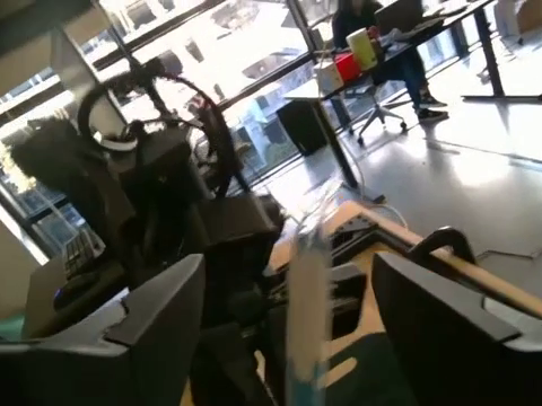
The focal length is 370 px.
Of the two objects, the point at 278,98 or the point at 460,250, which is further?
the point at 278,98

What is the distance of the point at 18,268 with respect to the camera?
3.17m

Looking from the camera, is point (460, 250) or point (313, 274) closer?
point (313, 274)

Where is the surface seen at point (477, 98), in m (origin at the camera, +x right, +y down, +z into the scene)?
(1.699, -0.863, 3.057)

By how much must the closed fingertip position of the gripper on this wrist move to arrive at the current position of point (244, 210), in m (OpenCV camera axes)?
(-0.023, -0.014, 0.111)

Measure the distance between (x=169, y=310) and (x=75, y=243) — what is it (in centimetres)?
139.1

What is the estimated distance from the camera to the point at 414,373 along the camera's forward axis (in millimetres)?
84

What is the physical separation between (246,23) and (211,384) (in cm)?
362.1

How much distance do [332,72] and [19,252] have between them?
3.02 metres

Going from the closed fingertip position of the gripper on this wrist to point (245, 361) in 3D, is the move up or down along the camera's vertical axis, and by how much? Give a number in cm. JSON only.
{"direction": "down", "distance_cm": 6.7}

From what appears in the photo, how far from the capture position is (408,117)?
3.29 m

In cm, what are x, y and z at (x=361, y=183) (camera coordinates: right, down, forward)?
(68.3, -14.9, 278.8)

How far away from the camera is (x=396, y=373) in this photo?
390 millimetres

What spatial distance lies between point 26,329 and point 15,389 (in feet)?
3.55

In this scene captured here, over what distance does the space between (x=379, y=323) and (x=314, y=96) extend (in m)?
1.97

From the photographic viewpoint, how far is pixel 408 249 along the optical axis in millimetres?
566

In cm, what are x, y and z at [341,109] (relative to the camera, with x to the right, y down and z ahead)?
(68.2, -90.4, 357.7)

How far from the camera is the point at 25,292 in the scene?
3.23m

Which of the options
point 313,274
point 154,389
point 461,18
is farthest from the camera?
point 461,18

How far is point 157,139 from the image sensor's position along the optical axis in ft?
0.85

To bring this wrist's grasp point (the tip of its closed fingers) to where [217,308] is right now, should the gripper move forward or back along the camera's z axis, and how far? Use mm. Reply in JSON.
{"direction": "forward", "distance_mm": 112}

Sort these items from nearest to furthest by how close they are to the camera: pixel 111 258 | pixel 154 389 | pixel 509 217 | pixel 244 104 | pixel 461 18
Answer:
pixel 154 389 → pixel 111 258 → pixel 509 217 → pixel 461 18 → pixel 244 104

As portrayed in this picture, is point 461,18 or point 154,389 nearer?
point 154,389

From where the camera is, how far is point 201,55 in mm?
3350

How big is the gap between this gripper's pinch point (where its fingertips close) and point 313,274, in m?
0.03

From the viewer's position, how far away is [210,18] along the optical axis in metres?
3.28

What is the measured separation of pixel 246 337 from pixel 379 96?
371.0 centimetres
